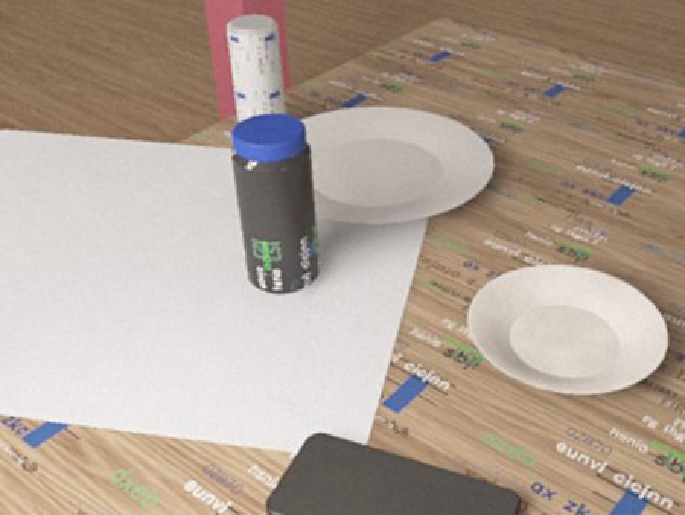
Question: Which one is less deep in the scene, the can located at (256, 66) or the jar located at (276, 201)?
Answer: Going with the jar.

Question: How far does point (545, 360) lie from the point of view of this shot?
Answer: Maybe 658 millimeters.

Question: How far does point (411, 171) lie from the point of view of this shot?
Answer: The depth is 902 millimeters.

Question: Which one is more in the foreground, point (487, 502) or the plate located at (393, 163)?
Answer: Pretty sure it's point (487, 502).

